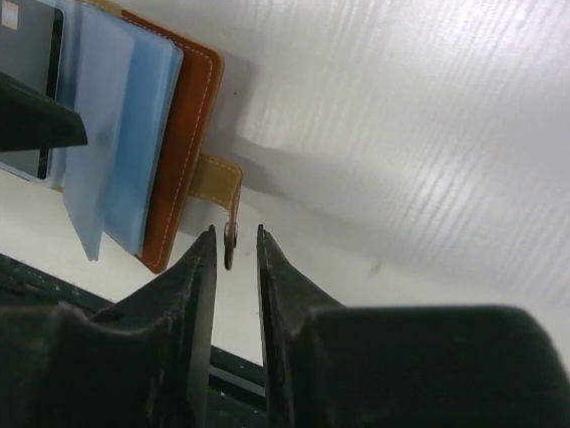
How far sideways must you move the gripper to be aligned with the grey credit card? Give it in cm. Leave out the unit. Count right as positive. -> -10.3
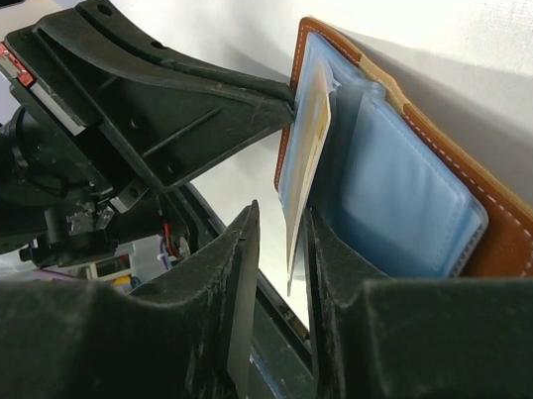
How far sideways must you move the gripper to be aligned with the card holder located at [519, 245]? Give it in cm. Leave out the unit. Count right as positive. -> 6.1
